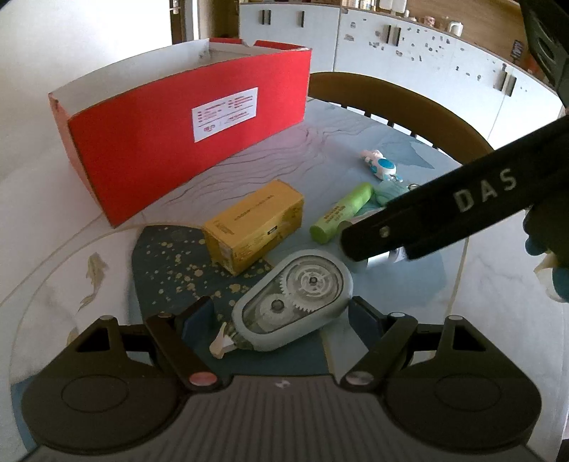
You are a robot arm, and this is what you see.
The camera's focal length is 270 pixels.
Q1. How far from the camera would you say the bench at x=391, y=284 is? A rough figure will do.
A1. 181 millimeters

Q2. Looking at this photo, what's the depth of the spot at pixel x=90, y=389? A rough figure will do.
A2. 44 millimeters

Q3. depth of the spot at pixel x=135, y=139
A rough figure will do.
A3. 172 millimeters

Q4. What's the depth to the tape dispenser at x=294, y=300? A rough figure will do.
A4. 154 millimeters

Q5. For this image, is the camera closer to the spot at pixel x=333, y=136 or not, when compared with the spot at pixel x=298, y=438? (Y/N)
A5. N

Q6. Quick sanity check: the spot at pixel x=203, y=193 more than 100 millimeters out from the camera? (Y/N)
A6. Y

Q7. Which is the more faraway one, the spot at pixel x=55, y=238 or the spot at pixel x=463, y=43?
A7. the spot at pixel x=463, y=43

